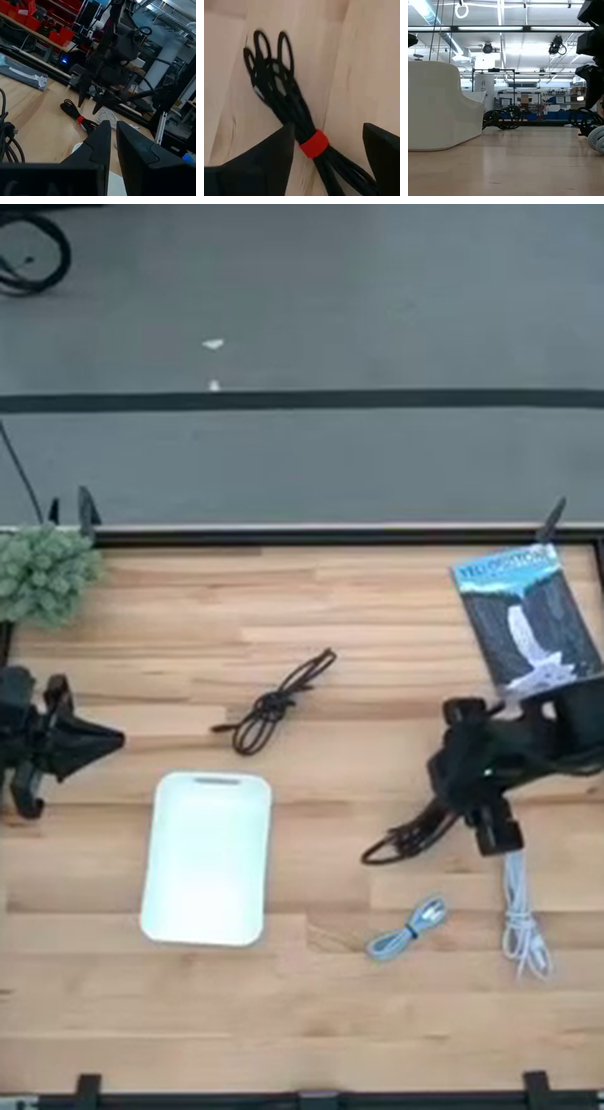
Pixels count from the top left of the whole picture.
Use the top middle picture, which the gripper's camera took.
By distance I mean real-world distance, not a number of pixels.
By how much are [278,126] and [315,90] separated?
0.046m

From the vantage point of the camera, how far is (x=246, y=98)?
162 mm

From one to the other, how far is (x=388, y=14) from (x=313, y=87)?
112 millimetres

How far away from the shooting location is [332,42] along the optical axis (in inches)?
6.47

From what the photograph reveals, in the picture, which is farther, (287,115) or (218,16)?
(218,16)

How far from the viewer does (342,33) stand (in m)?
0.166

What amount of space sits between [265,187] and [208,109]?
0.122 metres

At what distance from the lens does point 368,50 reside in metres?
0.166

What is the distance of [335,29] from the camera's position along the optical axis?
0.167 metres

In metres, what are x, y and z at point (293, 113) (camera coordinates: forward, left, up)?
(0.142, 0.006, -0.012)

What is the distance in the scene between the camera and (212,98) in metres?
0.162

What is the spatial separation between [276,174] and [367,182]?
0.323 feet

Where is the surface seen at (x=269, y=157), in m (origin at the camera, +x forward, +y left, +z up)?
(0.065, 0.012, -0.022)

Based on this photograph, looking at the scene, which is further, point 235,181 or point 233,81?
point 233,81

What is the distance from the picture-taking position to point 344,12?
172 mm

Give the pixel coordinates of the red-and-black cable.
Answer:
(314,142)

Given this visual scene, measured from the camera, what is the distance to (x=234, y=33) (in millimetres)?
171
